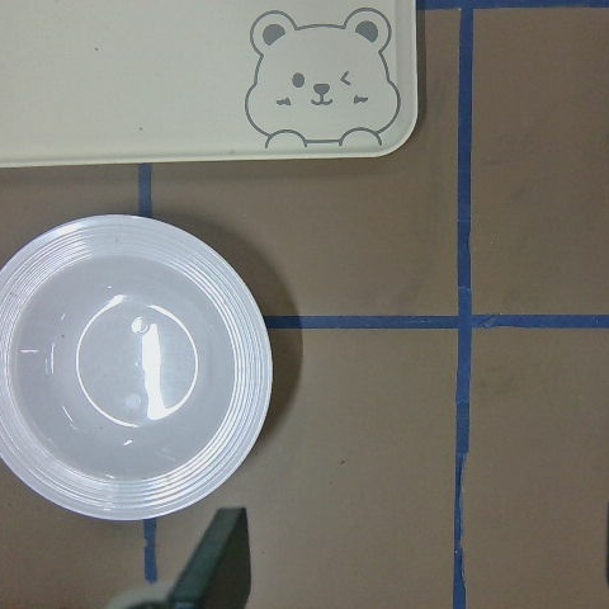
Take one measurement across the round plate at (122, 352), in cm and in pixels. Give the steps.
Physical size ≈ 22.4 cm
Edges: (121, 216), (121, 519)
Apparent size = 519 - 216 = 303 px
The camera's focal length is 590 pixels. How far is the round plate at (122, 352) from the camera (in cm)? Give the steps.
Depth = focal length × physical size / apparent size = 590 × 22.4 / 303 = 43.6 cm
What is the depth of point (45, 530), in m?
0.464
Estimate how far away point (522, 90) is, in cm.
43.6
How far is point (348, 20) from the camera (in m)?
0.433
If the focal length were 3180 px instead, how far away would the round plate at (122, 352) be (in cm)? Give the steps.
Depth = focal length × physical size / apparent size = 3180 × 22.4 / 303 = 235.1 cm
